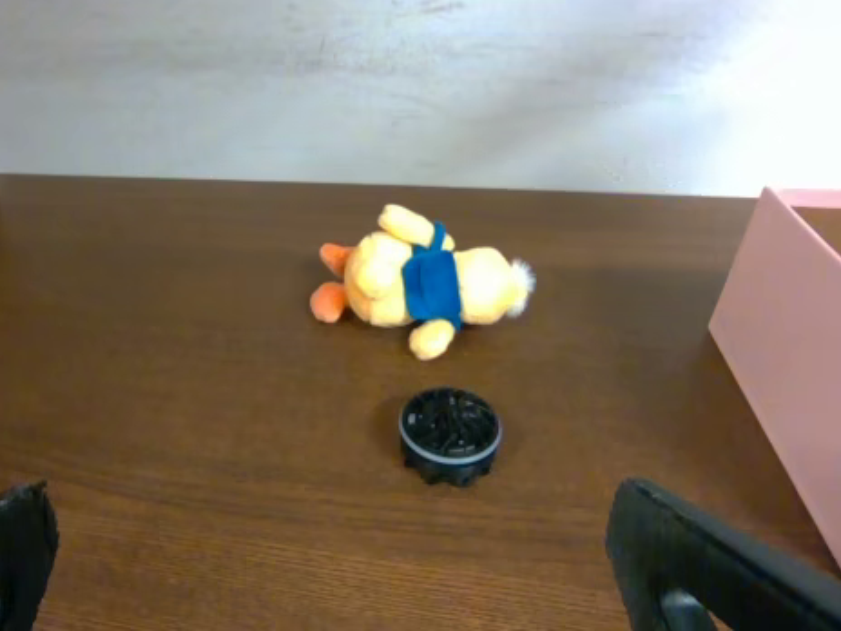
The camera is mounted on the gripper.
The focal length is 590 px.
> Determine if the end effector, advanced 270 mm along its pointing direction, would still be short of the small black round disc. Format: JSON
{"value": false}
> Determine the left-right offset of the small black round disc from the fingertips. (in mm) Format: JSON Positive means left.
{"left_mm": -59}
